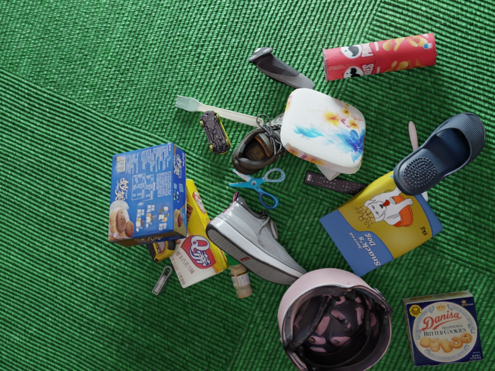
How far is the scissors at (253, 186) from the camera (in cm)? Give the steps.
Edge pixels: (233, 171), (284, 171)
Real size across the view ≈ 11.9 cm
Apparent size = 284 - 233 = 51 px
Focal length ≈ 470 px
Distance from the camera = focal length * real size / apparent size = 470 * 11.9 / 51 = 109.7 cm
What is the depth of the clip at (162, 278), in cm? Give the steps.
Edge pixels: (171, 265), (154, 294)
Real size across the view ≈ 7.9 cm
Apparent size = sqrt((171 - 154)^2 + (294 - 265)^2) = 34 px
Distance from the camera = focal length * real size / apparent size = 470 * 7.9 / 34 = 109.2 cm
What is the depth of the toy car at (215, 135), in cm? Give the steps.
Edge pixels: (206, 111), (224, 153)
Real size across the view ≈ 10.7 cm
Apparent size = sqrt((224 - 206)^2 + (153 - 111)^2) = 46 px
Distance from the camera = focal length * real size / apparent size = 470 * 10.7 / 46 = 109.3 cm
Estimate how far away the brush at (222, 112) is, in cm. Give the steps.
Edge pixels: (176, 100), (261, 125)
Real size across the view ≈ 20.8 cm
Apparent size = sqrt((261 - 176)^2 + (125 - 100)^2) = 89 px
Distance from the camera = focal length * real size / apparent size = 470 * 20.8 / 89 = 109.8 cm
